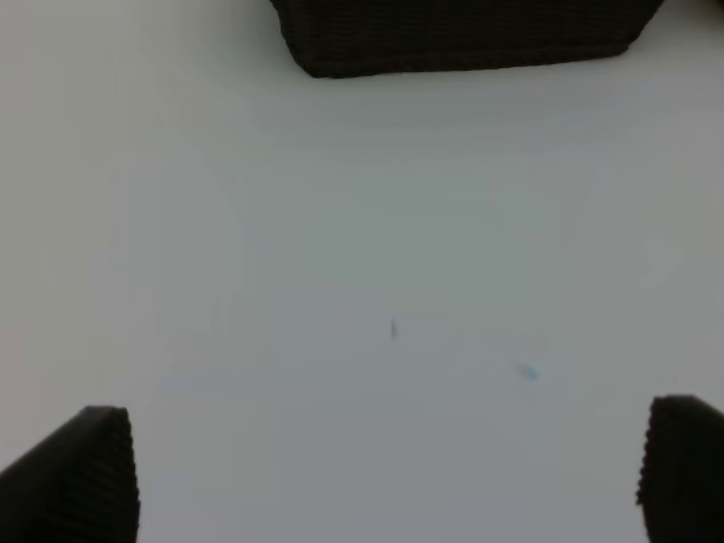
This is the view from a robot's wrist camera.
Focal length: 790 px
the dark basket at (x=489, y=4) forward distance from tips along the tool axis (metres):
0.400
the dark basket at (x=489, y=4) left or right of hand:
right
